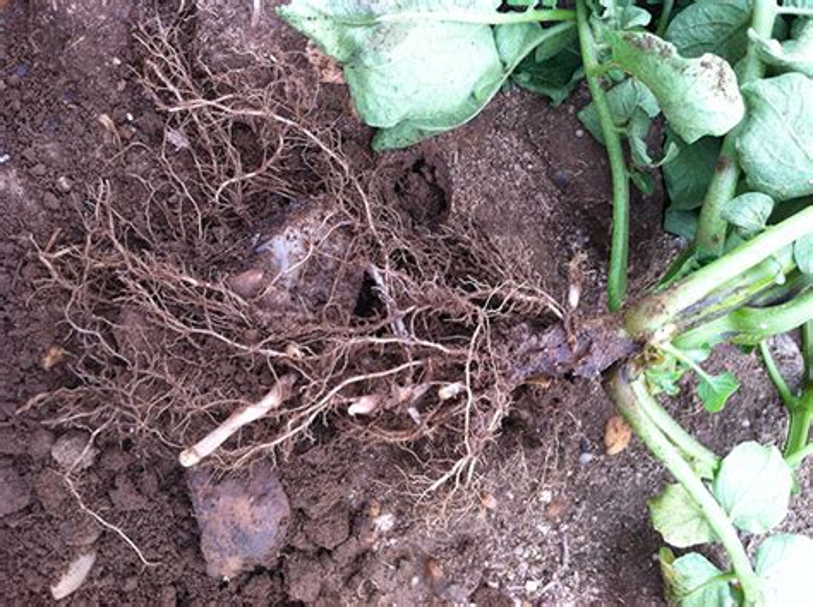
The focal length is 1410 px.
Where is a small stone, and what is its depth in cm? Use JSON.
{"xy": [240, 520], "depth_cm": 61.6}
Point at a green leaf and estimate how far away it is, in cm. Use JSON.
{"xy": [683, 84], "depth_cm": 56.1}
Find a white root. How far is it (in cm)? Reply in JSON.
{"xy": [239, 422], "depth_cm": 59.2}
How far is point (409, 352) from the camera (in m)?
0.60
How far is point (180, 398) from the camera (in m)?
0.60
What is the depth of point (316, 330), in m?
0.60
